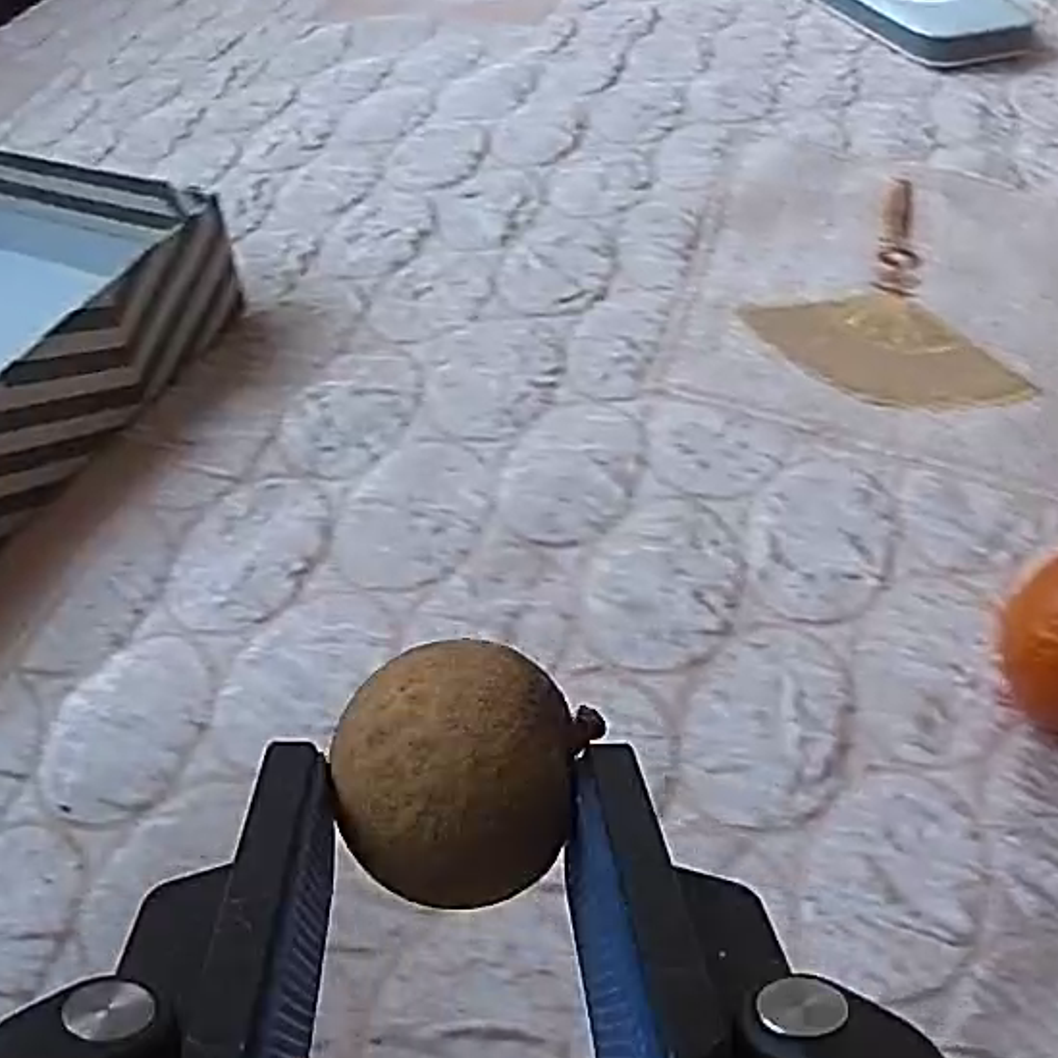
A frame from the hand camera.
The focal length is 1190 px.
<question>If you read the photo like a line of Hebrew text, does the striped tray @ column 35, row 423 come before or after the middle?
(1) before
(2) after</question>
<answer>2</answer>
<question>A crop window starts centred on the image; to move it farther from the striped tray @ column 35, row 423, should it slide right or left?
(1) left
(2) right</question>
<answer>2</answer>
